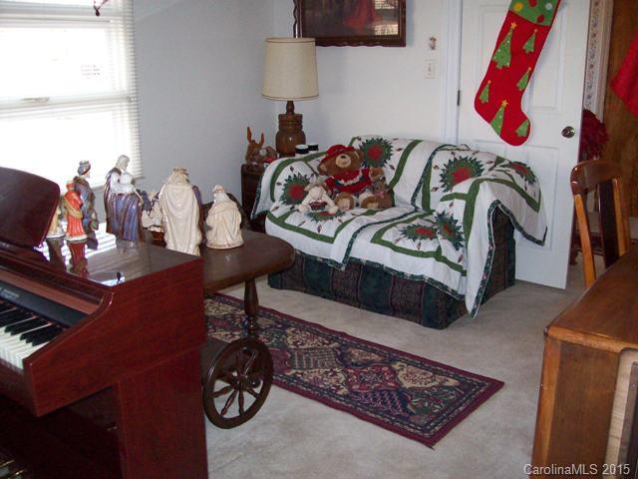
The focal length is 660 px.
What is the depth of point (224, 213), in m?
2.287
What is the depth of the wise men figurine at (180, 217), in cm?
223.1
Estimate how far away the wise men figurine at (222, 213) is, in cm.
234.8
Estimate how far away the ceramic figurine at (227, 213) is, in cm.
234.8
